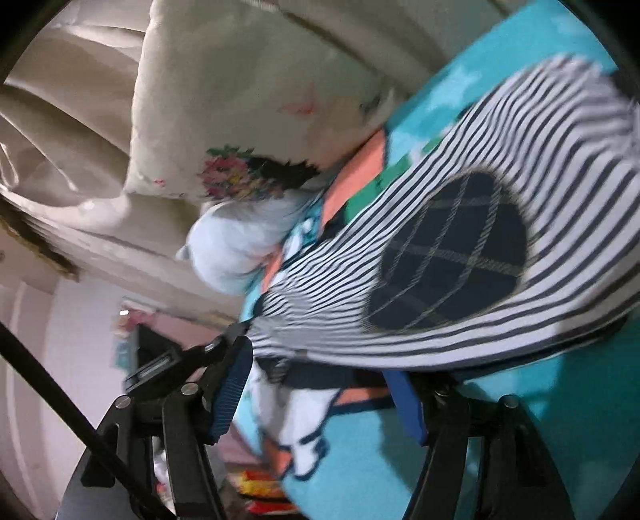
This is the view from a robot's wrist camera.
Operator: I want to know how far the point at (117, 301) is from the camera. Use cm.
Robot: Its depth is about 172.0 centimeters.
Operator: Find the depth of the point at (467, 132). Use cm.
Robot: Maybe 9.6 centimeters.
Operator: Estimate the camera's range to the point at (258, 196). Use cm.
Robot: The camera is 33.9 centimeters from the point at (258, 196).
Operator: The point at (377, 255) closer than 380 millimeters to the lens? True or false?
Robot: True.
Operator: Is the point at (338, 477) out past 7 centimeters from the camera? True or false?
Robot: True.
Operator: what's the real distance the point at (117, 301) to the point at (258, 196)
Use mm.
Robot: roughly 2254 millimeters
